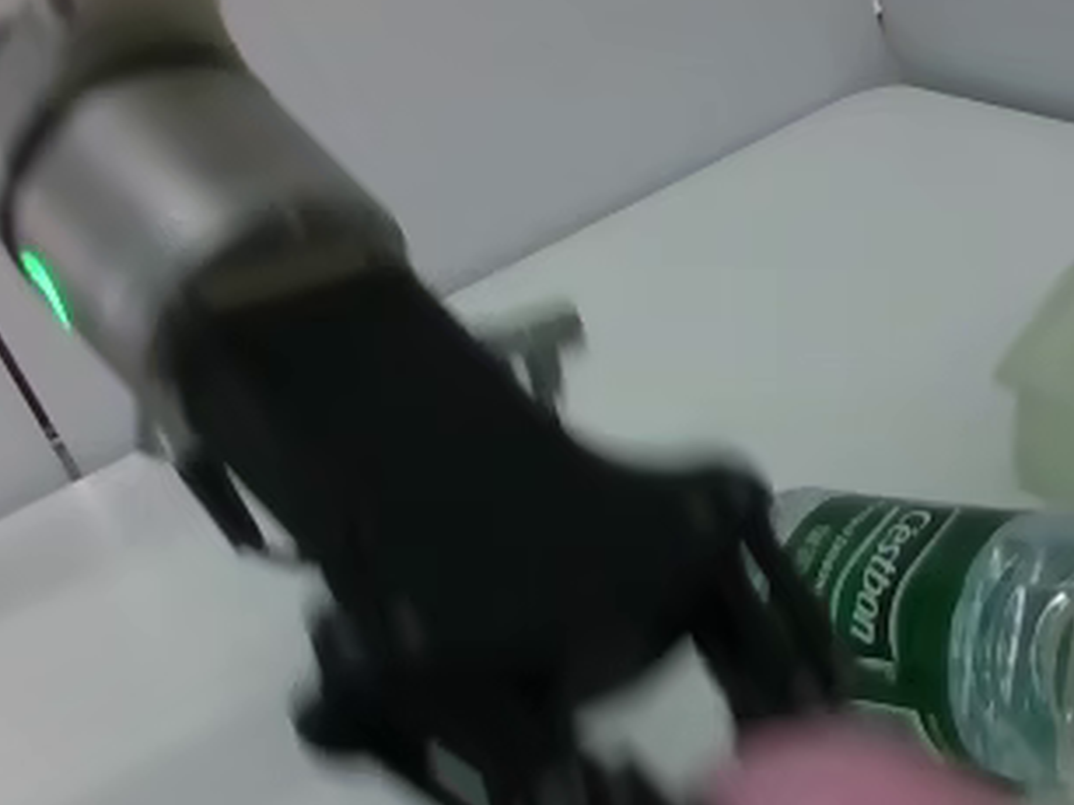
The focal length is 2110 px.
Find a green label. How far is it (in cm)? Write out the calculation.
Pixel: (883, 565)
Edges: (866, 707), (907, 501)
Apparent span = √((907 - 866)² + (707 - 501)²) = 210 px
Actual span ≈ 4.9 cm
Depth = focal length × actual span / apparent span = 2110 × 4.9 / 210 = 49.2 cm
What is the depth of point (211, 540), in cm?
77.0
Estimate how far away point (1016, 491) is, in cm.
60.3
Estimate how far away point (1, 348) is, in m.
0.85
